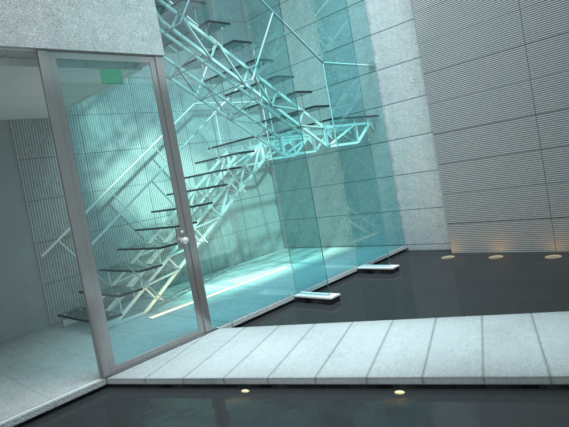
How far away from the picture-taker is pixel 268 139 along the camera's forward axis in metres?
4.26

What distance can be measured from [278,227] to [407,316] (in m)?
1.36

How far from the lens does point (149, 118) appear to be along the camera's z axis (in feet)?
11.3

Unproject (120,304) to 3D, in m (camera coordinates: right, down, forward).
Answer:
(-1.06, 0.70, 3.18)

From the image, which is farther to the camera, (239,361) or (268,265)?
(268,265)

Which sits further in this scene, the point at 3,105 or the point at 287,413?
the point at 3,105

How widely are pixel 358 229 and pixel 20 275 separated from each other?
10.7ft

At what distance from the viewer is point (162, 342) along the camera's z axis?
11.1 feet

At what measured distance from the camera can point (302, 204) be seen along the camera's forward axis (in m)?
4.12

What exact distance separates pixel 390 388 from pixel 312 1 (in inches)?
149

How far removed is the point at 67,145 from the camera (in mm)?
3034

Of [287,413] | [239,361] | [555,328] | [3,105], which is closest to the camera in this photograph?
[287,413]

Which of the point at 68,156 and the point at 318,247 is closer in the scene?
the point at 68,156

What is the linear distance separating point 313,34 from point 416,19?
3.53 feet

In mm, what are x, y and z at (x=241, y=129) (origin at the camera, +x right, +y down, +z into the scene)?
(-355, -553, 4056)

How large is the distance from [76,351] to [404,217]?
363 centimetres

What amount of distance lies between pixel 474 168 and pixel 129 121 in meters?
3.26

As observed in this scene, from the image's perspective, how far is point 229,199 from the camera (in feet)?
12.8

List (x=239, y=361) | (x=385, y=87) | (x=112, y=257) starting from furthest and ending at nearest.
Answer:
1. (x=385, y=87)
2. (x=112, y=257)
3. (x=239, y=361)

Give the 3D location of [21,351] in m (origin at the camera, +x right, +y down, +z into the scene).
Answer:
(-2.15, 1.27, 4.03)

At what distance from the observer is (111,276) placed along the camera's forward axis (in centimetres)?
316

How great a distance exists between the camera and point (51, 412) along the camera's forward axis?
2.83 metres

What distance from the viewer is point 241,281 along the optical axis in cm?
391
